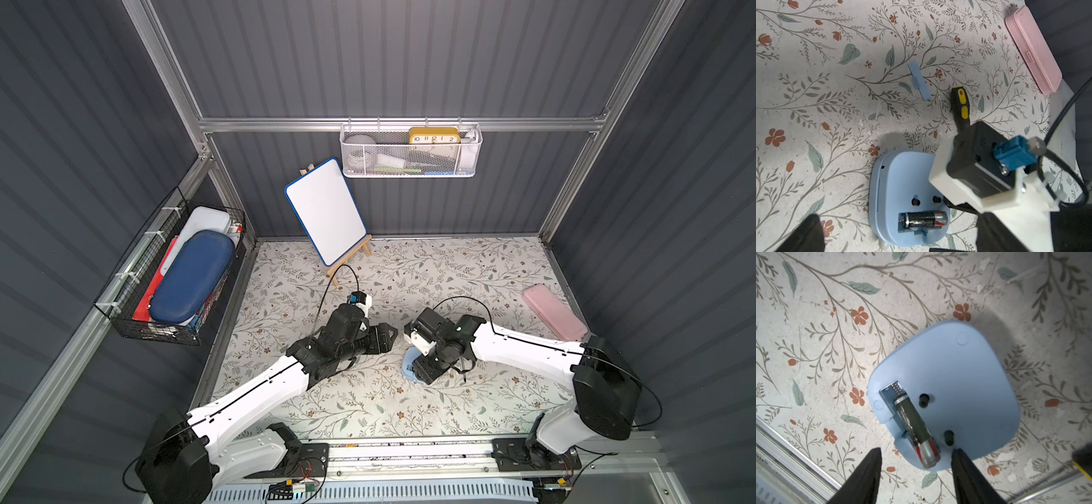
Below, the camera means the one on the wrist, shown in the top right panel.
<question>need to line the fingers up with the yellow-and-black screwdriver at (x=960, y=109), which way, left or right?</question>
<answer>Right.</answer>
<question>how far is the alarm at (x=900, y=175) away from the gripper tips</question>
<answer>Distance is 5.1 inches.</answer>
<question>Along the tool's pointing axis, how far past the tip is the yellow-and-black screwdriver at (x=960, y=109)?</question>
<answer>Roughly 9.0 inches ahead of the tips.</answer>
